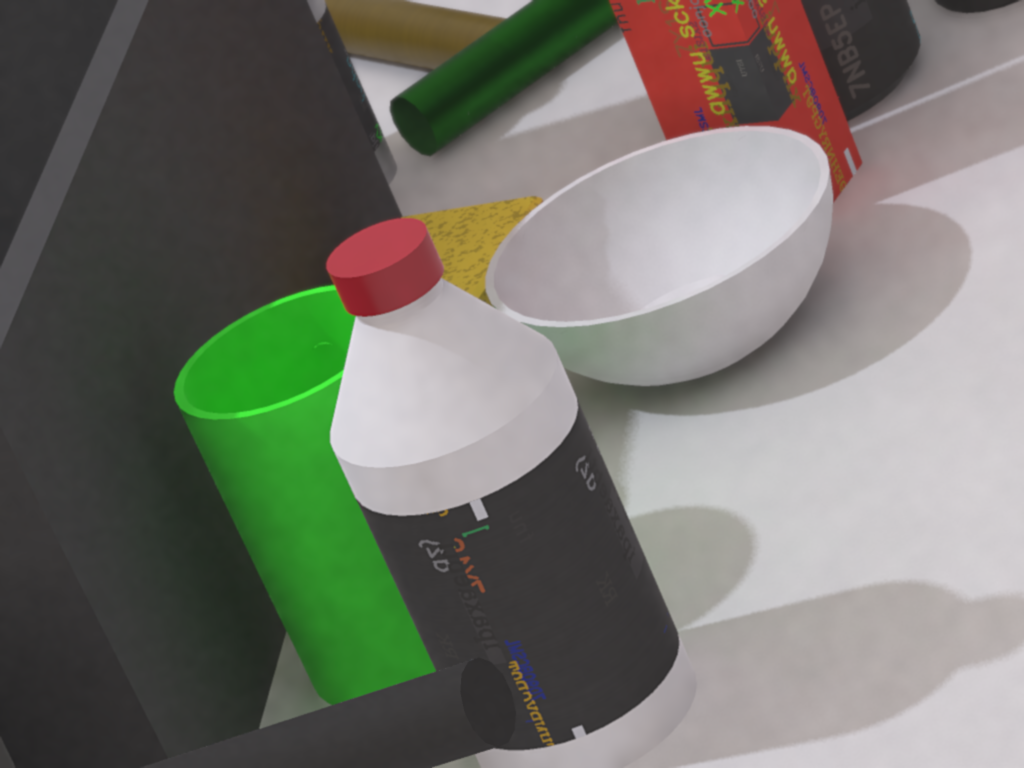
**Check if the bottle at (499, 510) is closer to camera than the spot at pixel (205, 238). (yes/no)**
yes

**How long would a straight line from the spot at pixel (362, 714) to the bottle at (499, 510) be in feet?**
It's about 0.6 feet.

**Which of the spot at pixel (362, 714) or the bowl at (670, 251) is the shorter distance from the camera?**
The nearer one is the spot at pixel (362, 714).

